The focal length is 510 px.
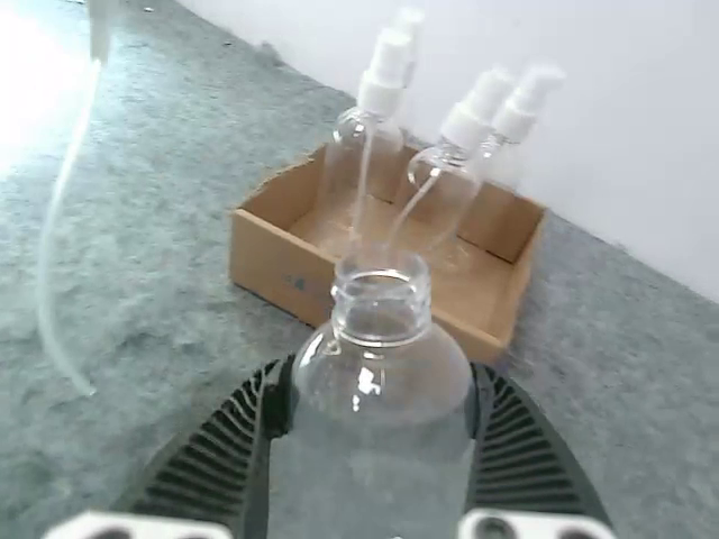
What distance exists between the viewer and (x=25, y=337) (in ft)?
0.804

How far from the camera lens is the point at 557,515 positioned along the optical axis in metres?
0.076

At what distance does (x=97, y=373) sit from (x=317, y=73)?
41.8cm

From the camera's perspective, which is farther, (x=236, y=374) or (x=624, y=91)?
(x=624, y=91)

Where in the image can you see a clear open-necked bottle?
[382, 326]

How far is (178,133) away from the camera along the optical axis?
0.410 metres

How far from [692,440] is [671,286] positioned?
0.167 metres

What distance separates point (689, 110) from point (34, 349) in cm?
46.2

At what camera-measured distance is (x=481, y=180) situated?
0.345 metres

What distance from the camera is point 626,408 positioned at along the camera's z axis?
0.317 meters

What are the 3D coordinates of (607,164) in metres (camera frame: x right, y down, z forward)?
(0.205, -0.092, 0.441)

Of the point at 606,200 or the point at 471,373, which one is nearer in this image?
the point at 471,373

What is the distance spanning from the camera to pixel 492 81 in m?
0.252

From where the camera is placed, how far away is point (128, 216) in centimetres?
32.5

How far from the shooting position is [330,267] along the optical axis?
0.260 m

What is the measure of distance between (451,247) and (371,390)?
0.292m

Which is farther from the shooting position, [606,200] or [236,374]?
[606,200]

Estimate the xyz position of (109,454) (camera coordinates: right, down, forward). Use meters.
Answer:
(-0.111, 0.078, 0.216)
